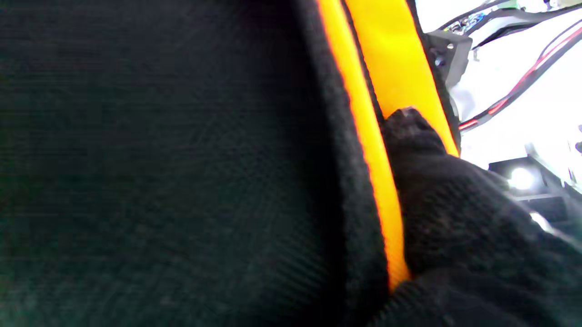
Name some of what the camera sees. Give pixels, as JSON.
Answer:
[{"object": "backpack", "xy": [158, 159]}]

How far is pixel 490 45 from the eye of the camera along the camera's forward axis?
2.430 feet

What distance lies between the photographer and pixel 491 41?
2.421 feet
